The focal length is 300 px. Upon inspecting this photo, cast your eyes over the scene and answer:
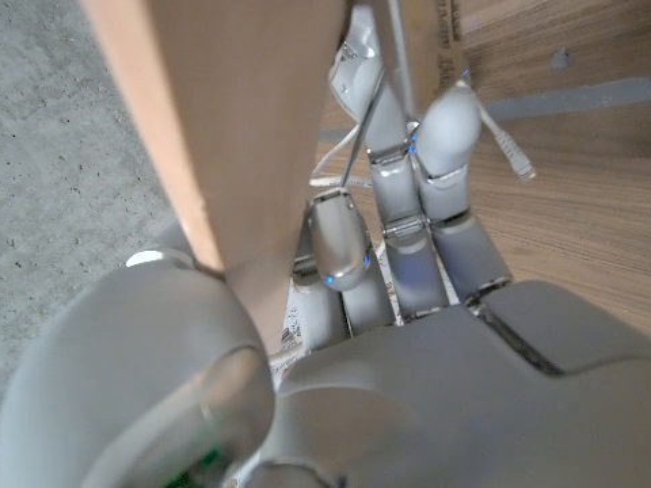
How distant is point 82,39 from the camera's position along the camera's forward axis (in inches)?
22.54

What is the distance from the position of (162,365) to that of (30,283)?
30.65 inches

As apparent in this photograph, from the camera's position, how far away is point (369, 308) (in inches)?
3.98

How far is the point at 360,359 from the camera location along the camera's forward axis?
0.240 ft

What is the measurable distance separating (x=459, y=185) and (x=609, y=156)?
0.26 metres

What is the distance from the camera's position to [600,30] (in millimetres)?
218

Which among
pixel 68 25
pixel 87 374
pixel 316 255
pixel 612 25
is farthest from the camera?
pixel 68 25

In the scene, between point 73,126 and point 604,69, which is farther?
point 73,126

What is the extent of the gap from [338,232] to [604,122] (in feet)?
0.94

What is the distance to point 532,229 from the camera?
0.35 meters

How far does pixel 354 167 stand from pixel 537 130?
0.33m

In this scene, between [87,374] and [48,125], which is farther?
[48,125]

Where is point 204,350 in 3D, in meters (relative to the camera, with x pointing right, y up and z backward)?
(-0.018, -0.015, -0.045)

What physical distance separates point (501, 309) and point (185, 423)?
71 mm

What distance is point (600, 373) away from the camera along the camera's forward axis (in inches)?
2.08

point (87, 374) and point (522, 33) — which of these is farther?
point (522, 33)

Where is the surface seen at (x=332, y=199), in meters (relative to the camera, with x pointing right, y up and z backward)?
(0.002, 0.013, -0.098)

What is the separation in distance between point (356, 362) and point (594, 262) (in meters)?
0.38

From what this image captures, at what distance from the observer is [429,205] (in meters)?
0.10

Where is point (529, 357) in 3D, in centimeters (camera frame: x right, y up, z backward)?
(4.3, -2.2, -6.2)

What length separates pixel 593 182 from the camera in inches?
10.89

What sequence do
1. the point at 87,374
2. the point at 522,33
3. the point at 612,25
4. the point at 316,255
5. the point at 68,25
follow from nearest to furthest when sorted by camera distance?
1. the point at 87,374
2. the point at 316,255
3. the point at 612,25
4. the point at 522,33
5. the point at 68,25

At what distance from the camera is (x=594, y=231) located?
0.986 feet
